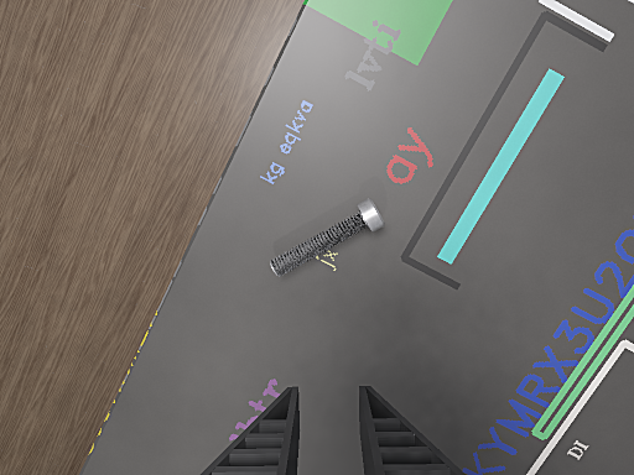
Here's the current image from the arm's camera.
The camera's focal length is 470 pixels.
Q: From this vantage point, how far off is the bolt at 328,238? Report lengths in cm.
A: roughly 22.6 cm
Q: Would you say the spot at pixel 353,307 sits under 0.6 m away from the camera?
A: yes
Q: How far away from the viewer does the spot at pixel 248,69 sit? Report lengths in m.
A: roughly 0.943 m
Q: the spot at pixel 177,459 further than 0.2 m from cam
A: yes
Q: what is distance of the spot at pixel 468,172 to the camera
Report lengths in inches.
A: roughly 9.0 in
